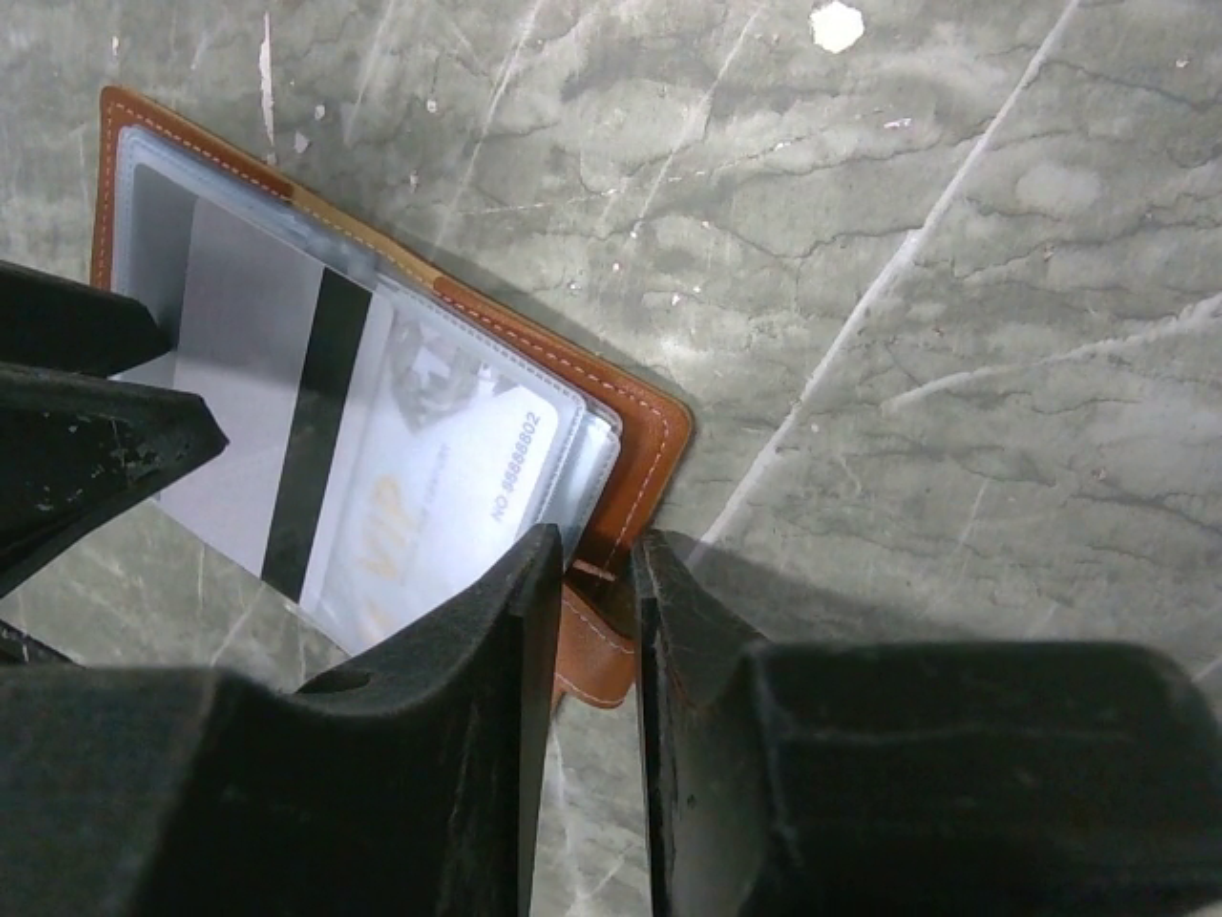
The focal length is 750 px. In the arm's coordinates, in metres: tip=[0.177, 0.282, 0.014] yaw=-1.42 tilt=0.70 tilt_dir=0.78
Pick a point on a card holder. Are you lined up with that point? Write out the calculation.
Card holder: at (634, 434)
Going straight down, the gripper lands at: (609, 537)
Offset right in the image ≈ 0.005 m
Offset up in the image ≈ 0.021 m
Image right, in the arm's axes = (cos(yaw), sin(yaw)) = (cos(-1.42), sin(-1.42)) = (0.150, -0.989)
Image up, in the arm's axes = (-sin(yaw), cos(yaw)) = (0.989, 0.150)
Move = offset right × image right + offset up × image up = 0.005 × (0.150, -0.989) + 0.021 × (0.989, 0.150) = (0.022, -0.002) m
Goal = tip + move = (0.177, 0.282) + (0.022, -0.002) = (0.199, 0.280) m
Distance to move = √(0.022² + (-0.002)²) = 0.022 m
Lined up (within 0.02 m)? 0.022 ≥ 0.02, so no
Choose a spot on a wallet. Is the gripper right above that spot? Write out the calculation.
Wallet: at (405, 421)
Going straight down, the gripper lands at: (609, 537)
Offset right in the image ≈ -0.044 m
Offset up in the image ≈ 0.020 m
Image right, in the arm's axes = (cos(yaw), sin(yaw)) = (cos(-1.42), sin(-1.42)) = (0.150, -0.989)
Image up, in the arm's axes = (-sin(yaw), cos(yaw)) = (0.989, 0.150)
Move = offset right × image right + offset up × image up = -0.044 × (0.150, -0.989) + 0.020 × (0.989, 0.150) = (0.013, 0.047) m
Goal = tip + move = (0.177, 0.282) + (0.013, 0.047) = (0.190, 0.329) m
Distance to move = √(0.013² + 0.047²) = 0.049 m
Lined up (within 0.02 m)? 0.049 ≥ 0.02, so no
